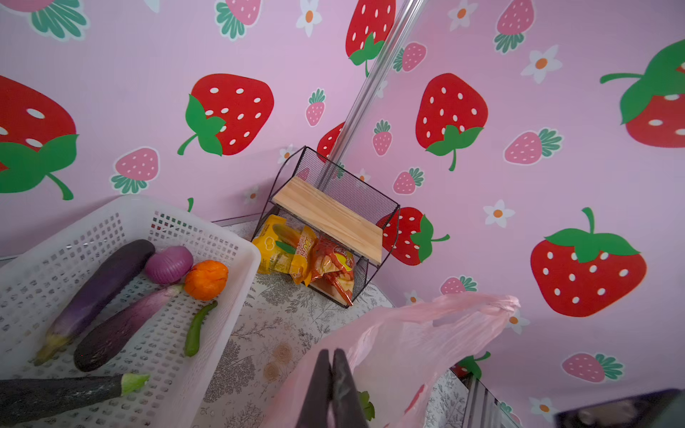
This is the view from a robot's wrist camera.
> depth of the spot at (435, 36) relative to the spot at (533, 112), how much more
Measure in m. Just the number.
0.090
> Please tell me the depth of the spot at (432, 269) as seen from the camera. Measure in m. Just the number.
0.705
> Could you estimate how far the spot at (412, 206) is from the camera, in m? Just the number.
0.711
> How far does the spot at (500, 408) lie from the point of view of this shot, in m? Just the number.
0.652
